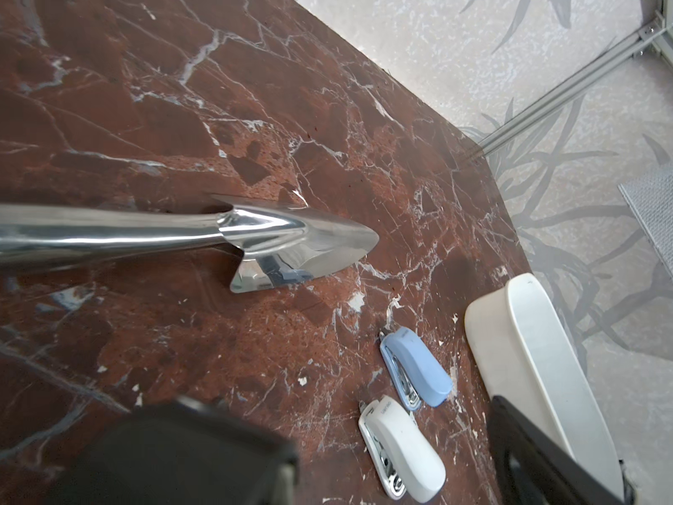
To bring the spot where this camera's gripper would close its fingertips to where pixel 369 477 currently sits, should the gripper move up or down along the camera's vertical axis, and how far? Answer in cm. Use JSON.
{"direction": "down", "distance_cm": 9.2}

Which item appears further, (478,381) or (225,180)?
(478,381)

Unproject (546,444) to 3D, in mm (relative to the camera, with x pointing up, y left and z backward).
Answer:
(-44, -52, -66)

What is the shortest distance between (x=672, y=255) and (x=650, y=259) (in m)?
0.10

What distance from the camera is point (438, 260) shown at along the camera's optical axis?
357mm

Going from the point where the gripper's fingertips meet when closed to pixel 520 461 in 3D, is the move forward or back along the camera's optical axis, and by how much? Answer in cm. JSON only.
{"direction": "back", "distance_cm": 2.2}

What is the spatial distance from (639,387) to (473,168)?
1.727 feet

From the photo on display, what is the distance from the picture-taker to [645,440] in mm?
506

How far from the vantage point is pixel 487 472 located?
26.7 cm

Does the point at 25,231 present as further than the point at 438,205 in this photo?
No

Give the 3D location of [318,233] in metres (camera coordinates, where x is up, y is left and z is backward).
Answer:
(0.014, 0.013, -0.215)

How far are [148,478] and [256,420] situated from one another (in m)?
0.12

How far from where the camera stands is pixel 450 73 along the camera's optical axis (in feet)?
1.81

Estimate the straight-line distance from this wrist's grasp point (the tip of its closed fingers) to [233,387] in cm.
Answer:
9.5

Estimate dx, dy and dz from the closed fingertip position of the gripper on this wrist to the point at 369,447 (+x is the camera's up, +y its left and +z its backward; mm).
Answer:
(-74, -17, -100)

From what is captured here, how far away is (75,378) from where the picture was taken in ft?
0.42

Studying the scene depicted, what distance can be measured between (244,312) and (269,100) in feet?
0.61

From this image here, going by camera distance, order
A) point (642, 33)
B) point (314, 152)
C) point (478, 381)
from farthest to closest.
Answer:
point (642, 33)
point (478, 381)
point (314, 152)

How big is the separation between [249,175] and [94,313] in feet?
0.41

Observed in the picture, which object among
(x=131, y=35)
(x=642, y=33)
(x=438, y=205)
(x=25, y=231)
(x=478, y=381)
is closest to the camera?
(x=25, y=231)

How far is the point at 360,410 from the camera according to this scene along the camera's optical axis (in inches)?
8.06

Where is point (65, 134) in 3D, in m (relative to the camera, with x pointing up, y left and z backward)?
(0.058, 0.139, -0.158)

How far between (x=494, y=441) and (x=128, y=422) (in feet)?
0.33

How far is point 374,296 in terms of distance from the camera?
0.26 meters

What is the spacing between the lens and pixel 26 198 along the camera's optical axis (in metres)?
0.14

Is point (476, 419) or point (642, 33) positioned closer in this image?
point (476, 419)

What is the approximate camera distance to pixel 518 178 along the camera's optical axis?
27.90 inches
